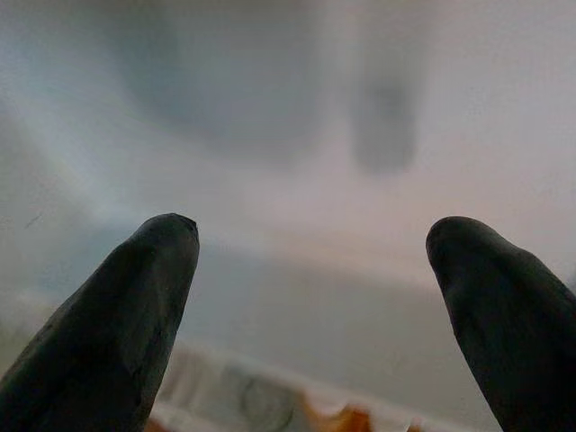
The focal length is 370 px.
How far into the scene is the surface at column 360, row 107, counting from the camera, in centimetres? Return JSON.
=> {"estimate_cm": 12.9}
From the viewpoint of this shot, is the surface at column 164, row 254 under 20 centimetres away? Return JSON.
=> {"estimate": true}
How far is the surface at column 345, row 148 to the surface at column 360, row 107, in centimetres? Return JSON.
=> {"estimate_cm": 1.9}
Could you check which is nearer to the camera, the surface at column 345, row 148 or the surface at column 170, row 346? Return JSON.
=> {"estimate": "surface at column 170, row 346"}
depth from camera for the surface at column 388, row 175
(Unit: centimetres) Return JSON.
=> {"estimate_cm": 14.6}
